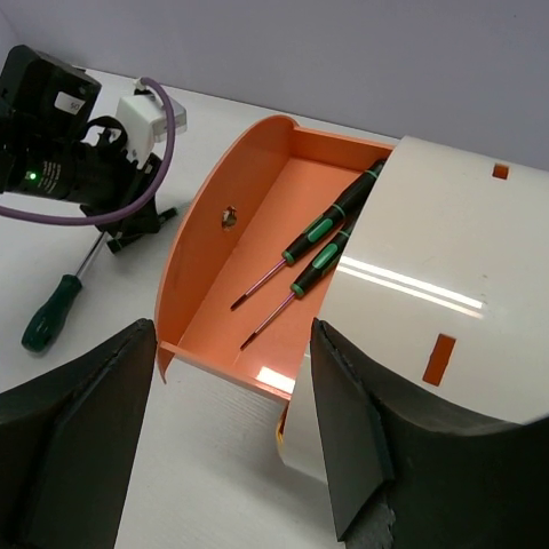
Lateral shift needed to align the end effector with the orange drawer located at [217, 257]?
Left: 17 mm.
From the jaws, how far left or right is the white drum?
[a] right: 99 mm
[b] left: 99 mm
a
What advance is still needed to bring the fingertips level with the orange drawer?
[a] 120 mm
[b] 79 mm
a
